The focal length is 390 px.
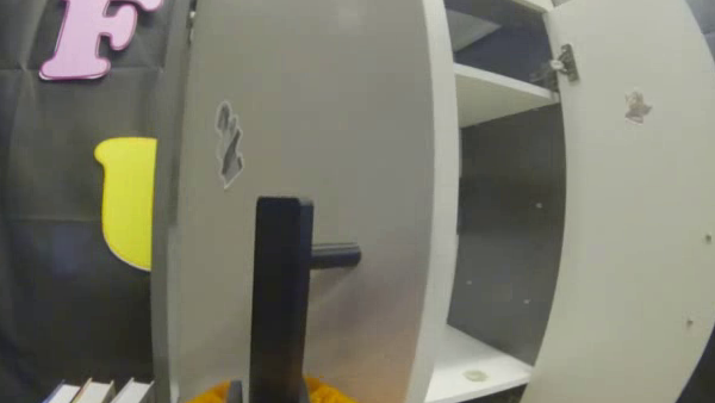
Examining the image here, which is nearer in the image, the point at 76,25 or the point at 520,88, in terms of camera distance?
the point at 520,88

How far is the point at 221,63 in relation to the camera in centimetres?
25.9

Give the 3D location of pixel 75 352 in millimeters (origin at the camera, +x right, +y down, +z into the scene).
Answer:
(-668, 441, 682)

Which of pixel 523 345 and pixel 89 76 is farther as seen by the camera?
pixel 89 76

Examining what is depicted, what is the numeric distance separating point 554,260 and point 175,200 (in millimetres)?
537

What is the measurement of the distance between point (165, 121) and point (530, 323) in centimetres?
62.4

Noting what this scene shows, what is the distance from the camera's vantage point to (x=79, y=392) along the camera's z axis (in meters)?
0.415

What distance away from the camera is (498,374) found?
0.528 meters

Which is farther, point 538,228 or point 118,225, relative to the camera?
point 118,225

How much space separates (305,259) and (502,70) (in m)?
0.681

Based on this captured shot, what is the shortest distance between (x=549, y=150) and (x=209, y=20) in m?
0.526

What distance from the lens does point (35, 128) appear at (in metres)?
0.646

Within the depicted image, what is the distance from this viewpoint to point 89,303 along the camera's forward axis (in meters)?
0.704

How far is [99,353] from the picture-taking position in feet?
2.329

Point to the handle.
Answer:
(280, 340)

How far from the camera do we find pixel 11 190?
614 mm

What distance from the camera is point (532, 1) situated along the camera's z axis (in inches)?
19.68

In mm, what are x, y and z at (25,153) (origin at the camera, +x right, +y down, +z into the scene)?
(-762, -135, 634)
